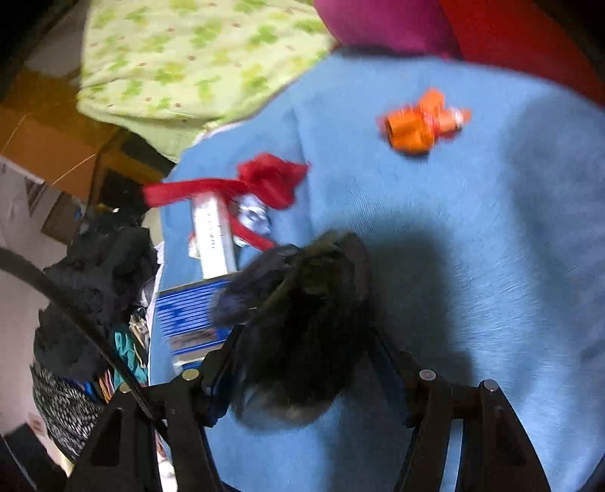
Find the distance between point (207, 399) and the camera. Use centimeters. 6.8
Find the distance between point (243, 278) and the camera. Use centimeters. 11.4
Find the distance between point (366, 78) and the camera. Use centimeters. 22.5
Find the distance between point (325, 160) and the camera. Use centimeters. 21.0
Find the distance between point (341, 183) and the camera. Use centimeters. 18.4
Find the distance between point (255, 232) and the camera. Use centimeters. 21.7
